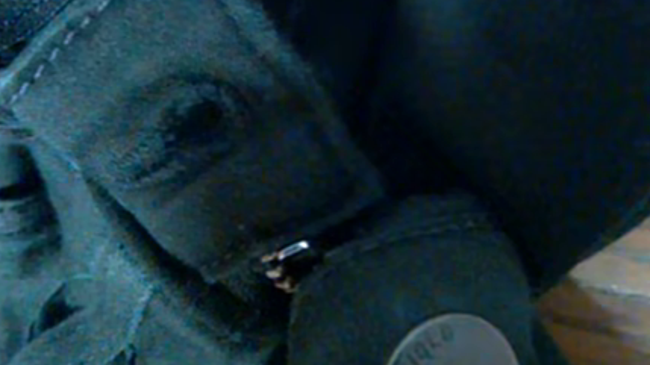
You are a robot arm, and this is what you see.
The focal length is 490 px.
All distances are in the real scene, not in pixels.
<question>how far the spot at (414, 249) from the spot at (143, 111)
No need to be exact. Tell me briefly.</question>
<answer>My estimate is 5 cm.</answer>
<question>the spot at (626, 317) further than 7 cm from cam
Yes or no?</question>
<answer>yes</answer>
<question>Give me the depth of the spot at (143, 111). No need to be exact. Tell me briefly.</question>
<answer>I'd estimate 8 cm.</answer>
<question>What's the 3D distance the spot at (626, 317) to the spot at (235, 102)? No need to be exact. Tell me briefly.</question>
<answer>That's roughly 10 cm.</answer>
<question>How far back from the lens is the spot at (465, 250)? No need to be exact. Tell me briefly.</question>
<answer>Approximately 7 cm.</answer>
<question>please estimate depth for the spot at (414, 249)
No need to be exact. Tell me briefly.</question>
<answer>7 cm from the camera.</answer>
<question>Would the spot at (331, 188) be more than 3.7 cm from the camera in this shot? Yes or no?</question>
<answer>yes</answer>
